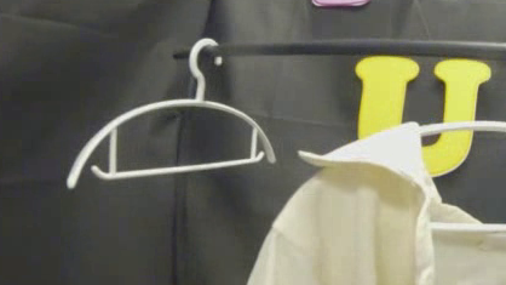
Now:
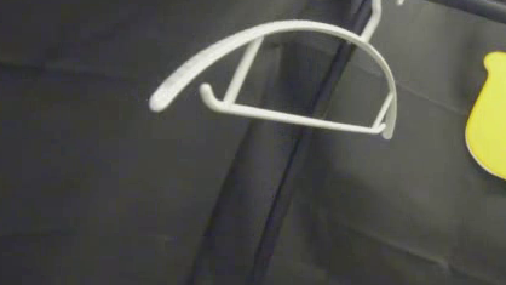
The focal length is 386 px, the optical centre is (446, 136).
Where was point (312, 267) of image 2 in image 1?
out of view
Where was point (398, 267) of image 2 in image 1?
hidden
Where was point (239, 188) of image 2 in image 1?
[194, 244]
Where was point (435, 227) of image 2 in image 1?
hidden
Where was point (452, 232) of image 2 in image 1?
hidden
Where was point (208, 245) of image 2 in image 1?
out of view
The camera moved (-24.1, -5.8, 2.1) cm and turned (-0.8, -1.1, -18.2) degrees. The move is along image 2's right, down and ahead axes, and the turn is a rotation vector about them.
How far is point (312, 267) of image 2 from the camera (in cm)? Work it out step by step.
In image 1: out of view, so can't triangulate
Estimated depth ≈ 90.9 cm
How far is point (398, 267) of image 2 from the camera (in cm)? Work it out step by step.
In image 1: hidden, so can't triangulate
Estimated depth ≈ 89.3 cm
